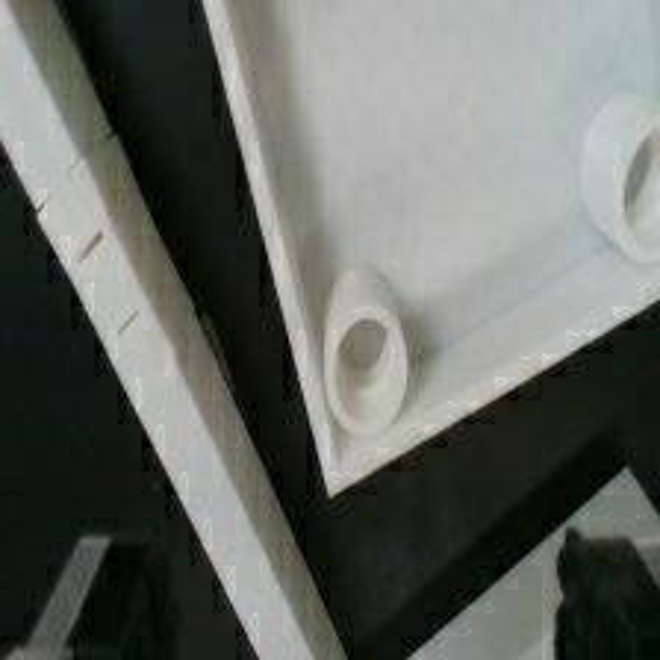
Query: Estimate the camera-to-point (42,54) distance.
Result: 6.3 in
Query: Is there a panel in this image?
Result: yes
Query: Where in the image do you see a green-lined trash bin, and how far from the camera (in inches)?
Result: I can't tell, because I don't see any green-lined trash bin.
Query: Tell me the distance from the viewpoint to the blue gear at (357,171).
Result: I can't see the blue gear here.
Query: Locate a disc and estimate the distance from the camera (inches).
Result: I can't spot any disc.
